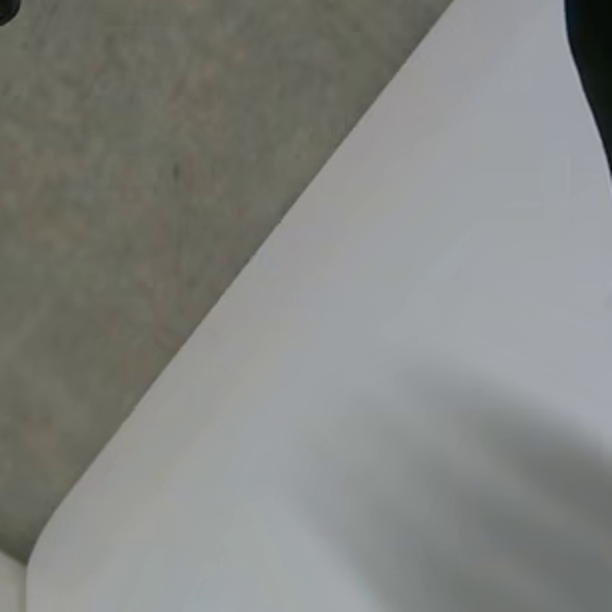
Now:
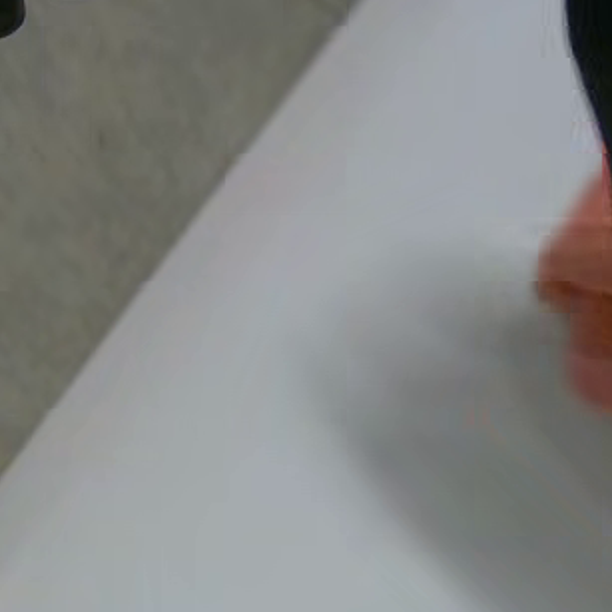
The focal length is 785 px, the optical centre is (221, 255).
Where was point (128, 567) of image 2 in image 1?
[239, 545]
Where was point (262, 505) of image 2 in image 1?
[380, 475]
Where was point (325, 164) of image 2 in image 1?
[401, 191]
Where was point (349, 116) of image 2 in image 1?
[420, 150]
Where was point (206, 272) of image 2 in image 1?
[282, 291]
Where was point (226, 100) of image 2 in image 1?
[291, 139]
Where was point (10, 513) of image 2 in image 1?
[88, 520]
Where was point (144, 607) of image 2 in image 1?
[264, 575]
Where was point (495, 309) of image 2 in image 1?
[597, 294]
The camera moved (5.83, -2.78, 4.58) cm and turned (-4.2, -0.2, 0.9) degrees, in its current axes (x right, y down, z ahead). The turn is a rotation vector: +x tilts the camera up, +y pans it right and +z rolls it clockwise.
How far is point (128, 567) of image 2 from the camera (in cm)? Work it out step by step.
Match in image 1: (239, 545)
Lens distortion: small
With the camera's turn undone = (239, 545) rotated by (4.2, 0.2, -0.9) degrees = (245, 481)
Shift in x = 245 - 128 = 117 px
Pixels from centre = 245 - 221 = 24 px
Depth = (focal length * move right - pixels from centre * move ahead) / shift = (785 * 5.83 - 24 * 4.58) / 117 = (4576.55 - 109.92) / 117 = 4466.63 / 117 = 38.2 cm
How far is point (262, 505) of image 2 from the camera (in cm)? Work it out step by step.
Match in image 1: (380, 475)
Lens distortion: small
With the camera's turn undone = (380, 475) rotated by (4.2, 0.2, -0.9) degrees = (383, 412)
Shift in x = 383 - 262 = 121 px
Pixels from centre = 383 - 221 = 162 px
Depth = (focal length * move right - pixels from centre * move ahead) / shift = (785 * 5.83 - 162 * 4.58) / 121 = (4576.55 - 741.96) / 121 = 3834.59 / 121 = 31.7 cm
